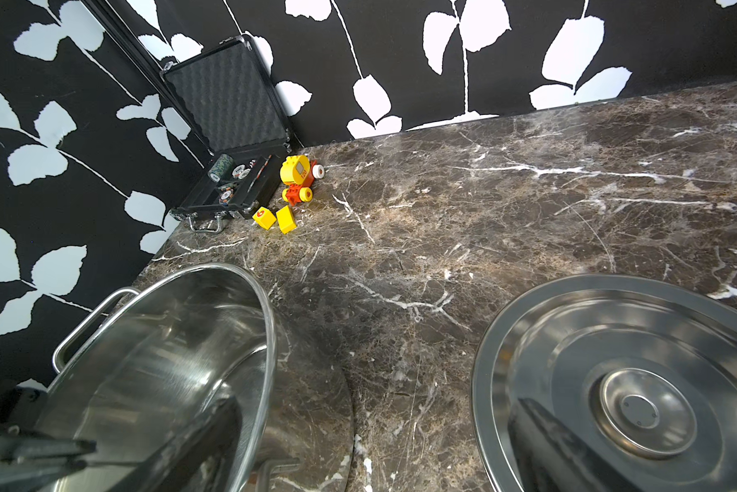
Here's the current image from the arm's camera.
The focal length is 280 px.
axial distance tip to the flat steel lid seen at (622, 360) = 122 mm.
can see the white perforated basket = No.
